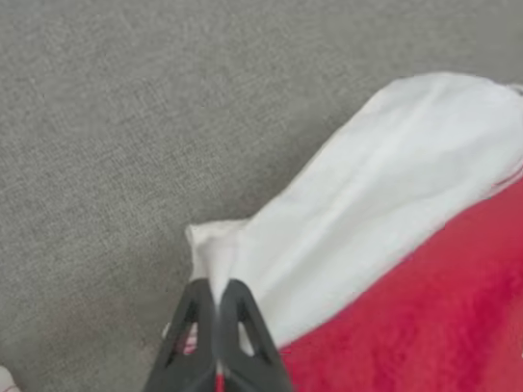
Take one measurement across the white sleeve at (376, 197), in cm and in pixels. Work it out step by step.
Physical span ≈ 4.4 cm
Edges: (331, 136), (415, 249)
Apparent span = √((415 − 331)² + (249 − 136)²) = 141 px
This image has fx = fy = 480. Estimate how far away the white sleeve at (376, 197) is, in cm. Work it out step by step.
Distance = focal length × physical span ÷ apparent span = 480 × 4.4 ÷ 141 = 15.0 cm
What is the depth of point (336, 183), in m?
0.141
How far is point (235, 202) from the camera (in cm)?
19.0
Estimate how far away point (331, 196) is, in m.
0.140
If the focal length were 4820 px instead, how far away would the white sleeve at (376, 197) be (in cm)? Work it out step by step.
Distance = focal length × physical span ÷ apparent span = 4820 × 4.4 ÷ 141 = 150.4 cm
